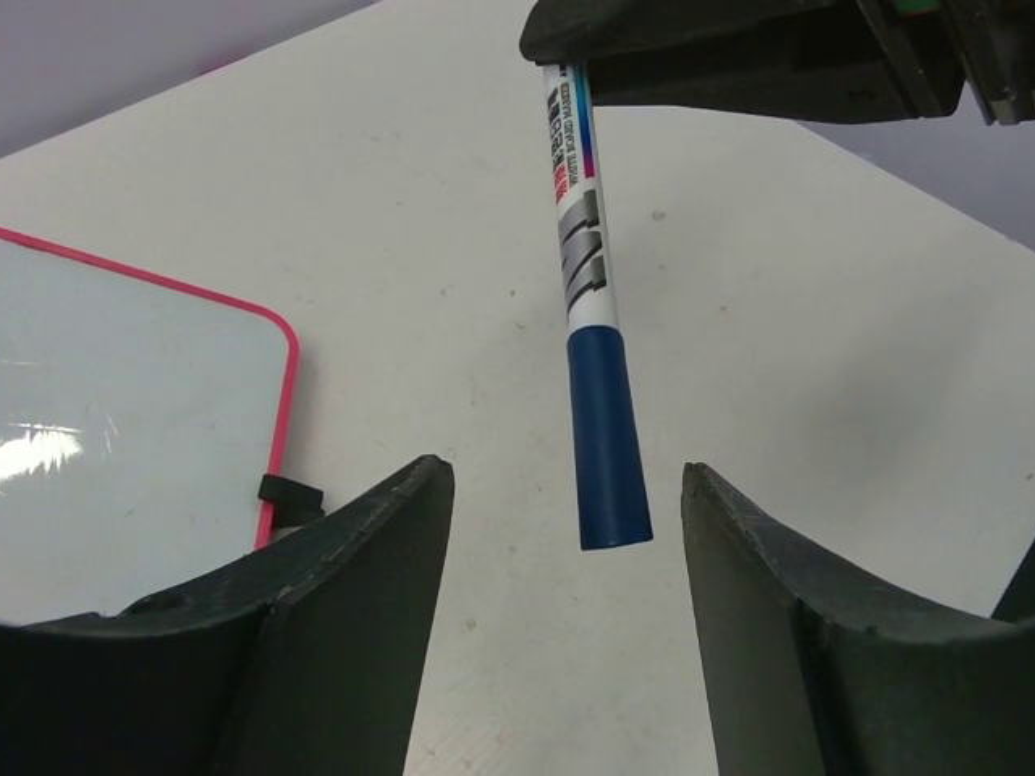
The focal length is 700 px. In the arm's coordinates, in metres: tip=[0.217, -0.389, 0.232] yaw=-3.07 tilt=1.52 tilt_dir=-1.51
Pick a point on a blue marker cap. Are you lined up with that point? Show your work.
Blue marker cap: pixel (612, 492)
Spot straight below the gripper: (562, 475)
Gap right in the image ≈ 0.008 m
Gap up in the image ≈ -0.015 m
Image right, in the arm's axes = (cos(yaw), sin(yaw)) = (cos(-3.07), sin(-3.07)) = (-0.997, -0.072)
Image up, in the arm's axes = (-sin(yaw), cos(yaw)) = (0.072, -0.997)
Move = gap right * image right + gap up * image up = 0.008 * (-0.997, -0.072) + (-0.015) * (0.072, -0.997) = (-0.009, 0.014) m
Target = tip + move = (0.217, -0.389) + (-0.009, 0.014) = (0.208, -0.375) m
Length of the move = sqrt((-0.009)^2 + 0.014^2) = 0.017 m
Lined up (within 0.02 m)? 0.017 < 0.02, so yes
